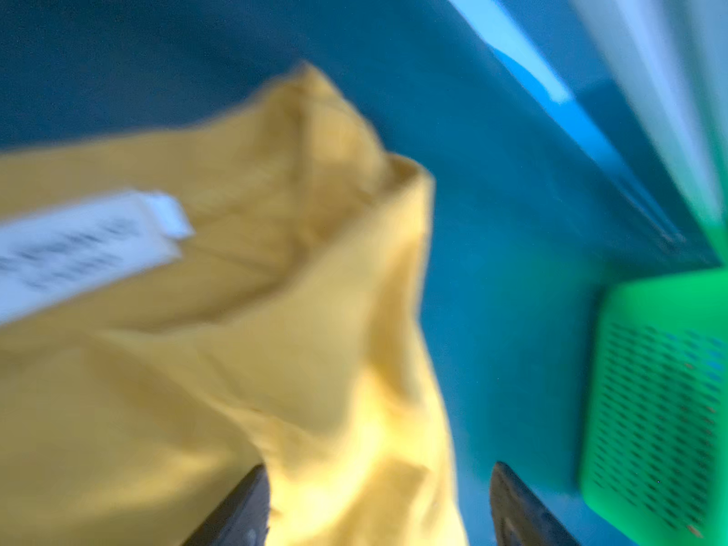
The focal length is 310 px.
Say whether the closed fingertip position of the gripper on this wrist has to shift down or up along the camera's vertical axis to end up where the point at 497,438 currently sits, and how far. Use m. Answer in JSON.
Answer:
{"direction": "down", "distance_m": 0.043}

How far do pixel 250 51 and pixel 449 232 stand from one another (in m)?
0.102

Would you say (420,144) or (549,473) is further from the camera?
(549,473)

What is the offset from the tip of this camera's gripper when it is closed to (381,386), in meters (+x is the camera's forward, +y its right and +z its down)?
(0.031, 0.003, -0.010)

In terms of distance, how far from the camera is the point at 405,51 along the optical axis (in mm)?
128

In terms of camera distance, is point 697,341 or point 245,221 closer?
point 245,221

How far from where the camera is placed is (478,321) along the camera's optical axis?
0.536 ft

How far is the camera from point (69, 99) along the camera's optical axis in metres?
0.076

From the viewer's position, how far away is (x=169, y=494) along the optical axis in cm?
8.4

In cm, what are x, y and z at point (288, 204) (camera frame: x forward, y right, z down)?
(10.4, -2.5, -2.1)

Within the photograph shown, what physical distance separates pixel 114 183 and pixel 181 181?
0.014m

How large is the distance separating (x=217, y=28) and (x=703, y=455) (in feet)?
1.155

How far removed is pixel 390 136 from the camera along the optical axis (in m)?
0.126

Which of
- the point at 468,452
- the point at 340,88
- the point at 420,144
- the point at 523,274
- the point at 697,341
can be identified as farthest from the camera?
the point at 697,341

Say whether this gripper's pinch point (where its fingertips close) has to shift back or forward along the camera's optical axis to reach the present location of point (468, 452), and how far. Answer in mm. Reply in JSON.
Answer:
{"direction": "forward", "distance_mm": 74}

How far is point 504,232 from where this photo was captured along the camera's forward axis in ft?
0.567

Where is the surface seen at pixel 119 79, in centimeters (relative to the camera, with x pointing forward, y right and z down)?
(8.1, -6.0, -4.5)

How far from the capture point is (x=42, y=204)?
0.241ft

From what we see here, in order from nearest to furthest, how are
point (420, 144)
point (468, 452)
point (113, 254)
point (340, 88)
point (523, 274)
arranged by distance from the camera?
point (113, 254) → point (340, 88) → point (420, 144) → point (468, 452) → point (523, 274)

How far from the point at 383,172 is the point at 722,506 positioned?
300mm

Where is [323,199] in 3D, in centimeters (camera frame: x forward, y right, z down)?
(10.9, -1.4, -2.4)

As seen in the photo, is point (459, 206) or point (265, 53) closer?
point (265, 53)

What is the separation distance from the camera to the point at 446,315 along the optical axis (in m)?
0.149

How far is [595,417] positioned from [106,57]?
0.363 metres

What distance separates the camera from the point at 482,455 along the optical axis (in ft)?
0.569

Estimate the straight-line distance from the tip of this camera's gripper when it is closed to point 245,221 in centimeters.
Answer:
8.0

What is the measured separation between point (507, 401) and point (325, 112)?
0.597ft
